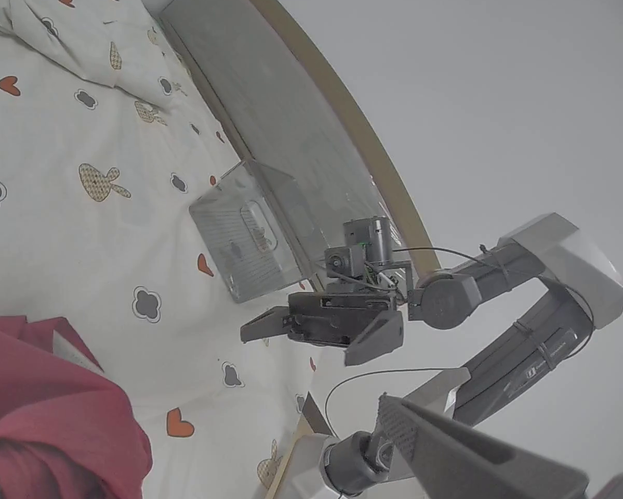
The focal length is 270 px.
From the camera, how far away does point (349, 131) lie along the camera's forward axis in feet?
2.84

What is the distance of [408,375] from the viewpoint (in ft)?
3.71

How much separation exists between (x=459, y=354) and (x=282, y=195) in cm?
100.1

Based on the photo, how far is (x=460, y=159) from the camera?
0.94 meters

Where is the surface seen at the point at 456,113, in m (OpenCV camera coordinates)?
(0.549, -0.494, 0.912)

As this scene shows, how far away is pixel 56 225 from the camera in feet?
0.69

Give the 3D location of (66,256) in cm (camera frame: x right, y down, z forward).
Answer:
(-25.5, 0.3, 21.1)

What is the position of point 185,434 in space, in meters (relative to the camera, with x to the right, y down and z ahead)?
(-0.138, 0.218, 0.250)

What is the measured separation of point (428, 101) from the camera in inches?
36.17

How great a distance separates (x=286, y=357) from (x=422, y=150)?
84.2 centimetres

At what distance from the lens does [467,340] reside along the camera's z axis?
41.81 inches

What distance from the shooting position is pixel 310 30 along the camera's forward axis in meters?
0.91

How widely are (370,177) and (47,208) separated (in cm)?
82.7

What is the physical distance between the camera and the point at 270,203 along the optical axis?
0.43 m

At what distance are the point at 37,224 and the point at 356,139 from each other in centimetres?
87.6

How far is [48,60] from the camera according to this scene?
0.839 feet

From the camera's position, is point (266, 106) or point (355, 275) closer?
point (355, 275)

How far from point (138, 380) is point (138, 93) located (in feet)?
1.76

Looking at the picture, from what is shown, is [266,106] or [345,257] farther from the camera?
[266,106]

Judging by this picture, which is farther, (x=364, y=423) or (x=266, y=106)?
(x=364, y=423)

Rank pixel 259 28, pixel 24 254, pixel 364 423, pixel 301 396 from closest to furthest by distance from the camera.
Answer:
pixel 24 254, pixel 301 396, pixel 259 28, pixel 364 423

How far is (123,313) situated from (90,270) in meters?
0.06

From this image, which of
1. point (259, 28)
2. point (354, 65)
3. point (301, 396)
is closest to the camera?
point (301, 396)
